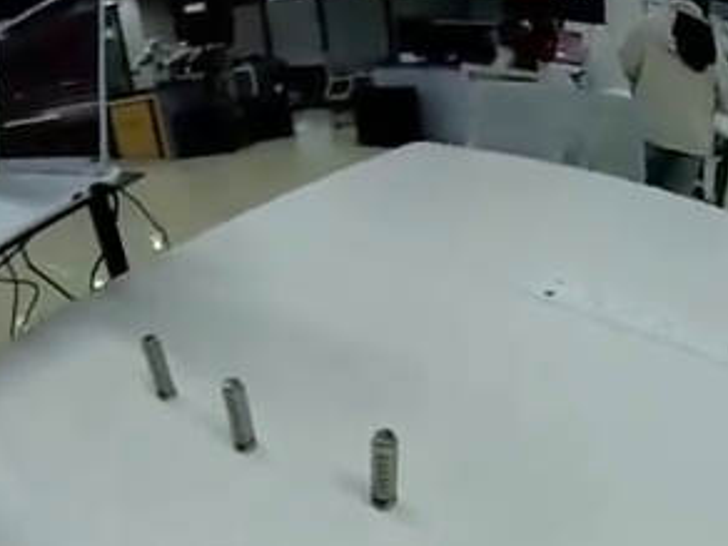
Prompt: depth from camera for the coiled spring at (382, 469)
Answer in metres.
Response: Estimated at 0.29 m.

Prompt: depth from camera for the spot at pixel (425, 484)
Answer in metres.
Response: Estimated at 0.32 m.

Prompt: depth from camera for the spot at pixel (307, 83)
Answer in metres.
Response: Estimated at 5.61 m.

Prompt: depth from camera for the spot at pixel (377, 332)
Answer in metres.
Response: Estimated at 0.49 m.

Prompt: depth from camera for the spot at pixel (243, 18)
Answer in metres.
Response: Estimated at 5.41 m.

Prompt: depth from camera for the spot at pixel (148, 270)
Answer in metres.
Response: Estimated at 0.66 m.

